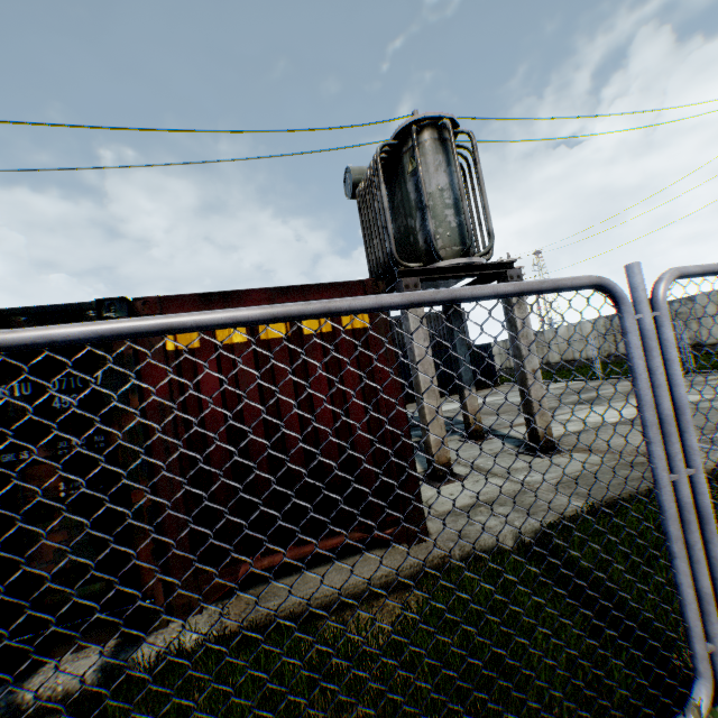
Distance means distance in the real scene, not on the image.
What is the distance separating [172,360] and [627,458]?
258 inches

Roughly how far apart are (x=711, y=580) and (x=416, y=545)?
2633 millimetres

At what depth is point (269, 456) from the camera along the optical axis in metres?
3.65

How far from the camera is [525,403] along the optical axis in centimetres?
675

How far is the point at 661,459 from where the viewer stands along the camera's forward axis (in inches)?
65.2

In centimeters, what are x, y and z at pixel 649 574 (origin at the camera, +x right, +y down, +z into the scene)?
(226, 168, 280)

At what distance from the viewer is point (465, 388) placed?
863 cm

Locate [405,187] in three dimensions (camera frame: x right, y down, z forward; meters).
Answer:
(0.92, -3.38, 7.10)

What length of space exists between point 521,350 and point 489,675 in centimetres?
541

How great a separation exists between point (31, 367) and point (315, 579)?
3282mm

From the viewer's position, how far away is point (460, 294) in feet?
4.76

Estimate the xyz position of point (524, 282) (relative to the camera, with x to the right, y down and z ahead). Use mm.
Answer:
(718, -333, 1558)

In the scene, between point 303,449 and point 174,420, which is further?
point 303,449

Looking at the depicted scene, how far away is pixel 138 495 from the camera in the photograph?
3.27 metres

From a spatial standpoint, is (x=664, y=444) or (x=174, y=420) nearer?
(x=664, y=444)

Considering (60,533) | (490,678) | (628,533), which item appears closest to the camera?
(490,678)

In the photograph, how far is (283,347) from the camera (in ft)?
12.4

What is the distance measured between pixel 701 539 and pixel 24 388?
4.83 m

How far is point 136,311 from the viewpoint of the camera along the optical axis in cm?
343

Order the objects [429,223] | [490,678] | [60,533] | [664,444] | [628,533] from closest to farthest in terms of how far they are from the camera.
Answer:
[664,444], [490,678], [60,533], [628,533], [429,223]

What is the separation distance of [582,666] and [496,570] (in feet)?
3.41

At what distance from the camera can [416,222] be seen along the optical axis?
6883 millimetres

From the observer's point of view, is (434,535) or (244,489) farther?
(434,535)
